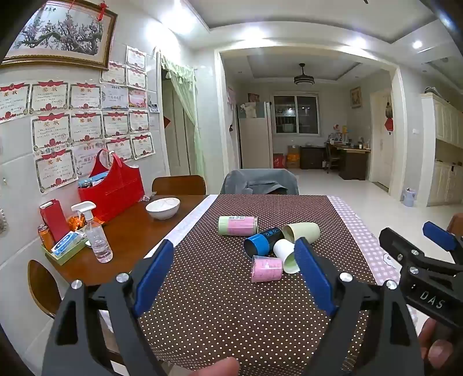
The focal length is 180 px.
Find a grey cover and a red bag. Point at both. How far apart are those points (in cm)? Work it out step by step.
Grey cover: at (246, 180), depth ≈ 120.3 cm
Red bag: at (121, 188), depth ≈ 87.2 cm
Offset in the image plane ≈ 72.8 cm
Depth offset = 120.3 - 87.2 = 33.1 cm
Distance = sqrt(offset in the image plane^2 + depth offset^2) = sqrt(72.8^2 + 33.1^2) = 80.0 cm
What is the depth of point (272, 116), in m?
4.632
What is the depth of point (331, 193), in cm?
275.2
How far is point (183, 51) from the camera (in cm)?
177.9
